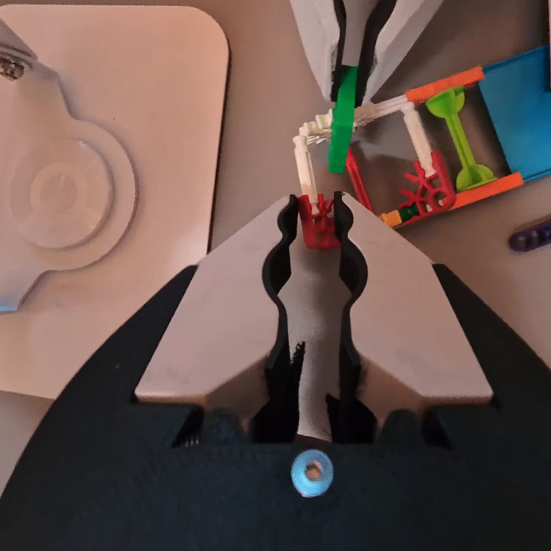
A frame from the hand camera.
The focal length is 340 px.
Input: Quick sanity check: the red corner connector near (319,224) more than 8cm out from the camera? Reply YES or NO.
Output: YES
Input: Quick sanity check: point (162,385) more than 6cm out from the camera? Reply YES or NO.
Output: YES
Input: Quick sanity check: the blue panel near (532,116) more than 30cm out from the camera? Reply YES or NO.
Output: NO
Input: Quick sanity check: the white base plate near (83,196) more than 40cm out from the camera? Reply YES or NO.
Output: NO
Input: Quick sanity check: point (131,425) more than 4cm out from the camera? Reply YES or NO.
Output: YES
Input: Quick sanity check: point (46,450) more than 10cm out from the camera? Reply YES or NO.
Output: NO
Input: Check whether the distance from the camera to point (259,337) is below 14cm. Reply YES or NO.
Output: YES
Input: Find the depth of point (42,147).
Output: About 20.2cm
